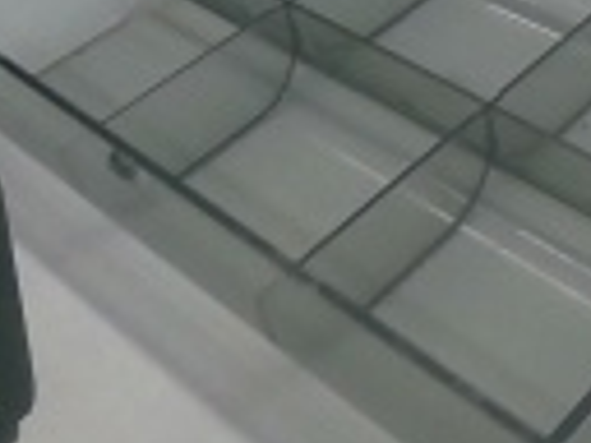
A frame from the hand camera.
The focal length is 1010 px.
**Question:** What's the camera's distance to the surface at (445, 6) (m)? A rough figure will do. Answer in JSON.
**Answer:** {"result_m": 0.25}

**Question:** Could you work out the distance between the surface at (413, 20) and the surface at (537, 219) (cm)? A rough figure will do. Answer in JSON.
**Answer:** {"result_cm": 8}

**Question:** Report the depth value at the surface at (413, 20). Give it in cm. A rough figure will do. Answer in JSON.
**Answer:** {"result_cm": 25}

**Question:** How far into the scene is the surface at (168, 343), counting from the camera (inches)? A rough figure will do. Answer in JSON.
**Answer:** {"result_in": 8}

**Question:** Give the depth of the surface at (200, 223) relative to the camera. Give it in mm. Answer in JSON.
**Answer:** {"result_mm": 165}

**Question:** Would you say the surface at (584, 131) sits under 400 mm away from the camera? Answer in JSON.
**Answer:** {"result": true}

